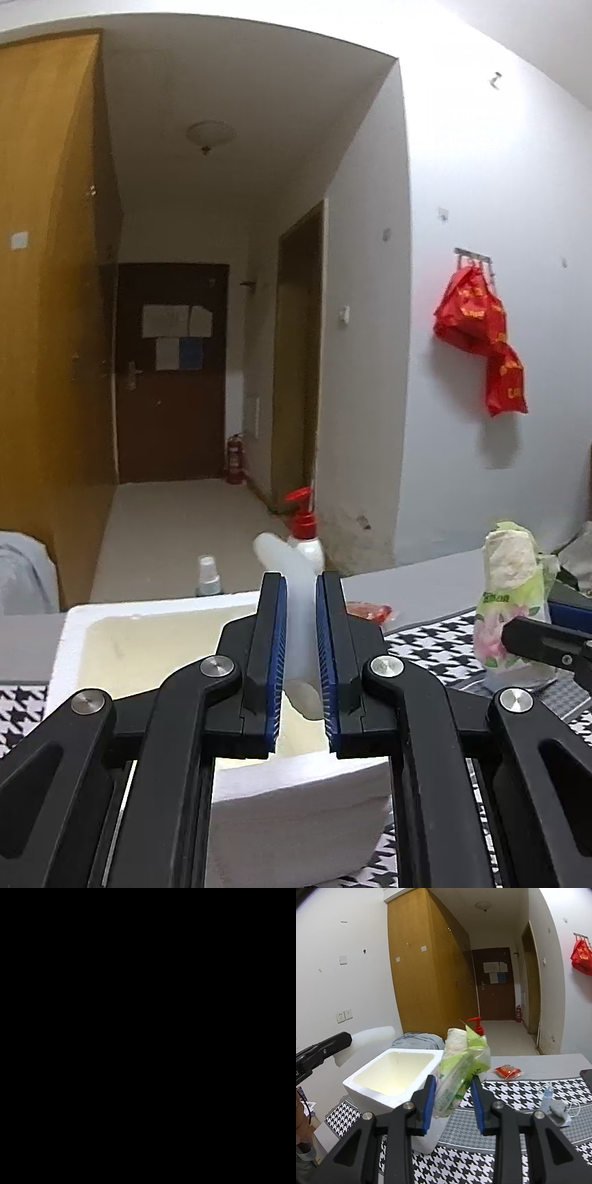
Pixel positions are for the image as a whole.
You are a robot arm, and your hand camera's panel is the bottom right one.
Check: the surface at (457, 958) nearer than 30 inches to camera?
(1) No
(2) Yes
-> 1
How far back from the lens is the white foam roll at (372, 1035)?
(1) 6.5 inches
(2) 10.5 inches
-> 1
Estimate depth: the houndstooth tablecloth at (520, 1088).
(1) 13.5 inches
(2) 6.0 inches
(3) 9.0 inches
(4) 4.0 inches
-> 1
